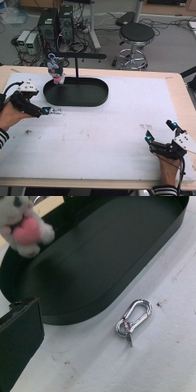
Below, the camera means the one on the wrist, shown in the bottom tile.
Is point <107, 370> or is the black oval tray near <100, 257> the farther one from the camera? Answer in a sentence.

The black oval tray near <100, 257> is farther.

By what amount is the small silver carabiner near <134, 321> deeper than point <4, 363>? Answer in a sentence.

The gap is 0.128 metres.

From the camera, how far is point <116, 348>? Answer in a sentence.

It's about 0.177 metres away.

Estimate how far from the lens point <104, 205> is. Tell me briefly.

Somewhere near 0.300 metres.

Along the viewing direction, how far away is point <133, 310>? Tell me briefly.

0.196 metres.

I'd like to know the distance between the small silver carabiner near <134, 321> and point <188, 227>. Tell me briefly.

0.168 metres or so.

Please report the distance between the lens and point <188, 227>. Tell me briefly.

Looks like 0.248 metres.

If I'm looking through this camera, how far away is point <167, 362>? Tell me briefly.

0.163 metres from the camera.

